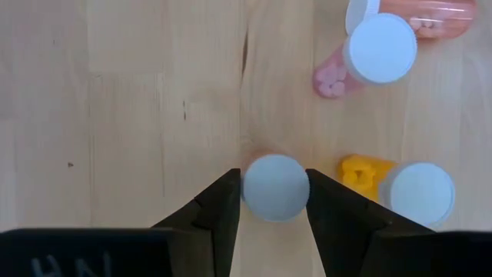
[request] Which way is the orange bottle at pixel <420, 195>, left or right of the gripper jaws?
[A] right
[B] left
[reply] [A] right
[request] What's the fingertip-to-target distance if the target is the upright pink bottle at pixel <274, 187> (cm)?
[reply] 0.9 centimetres
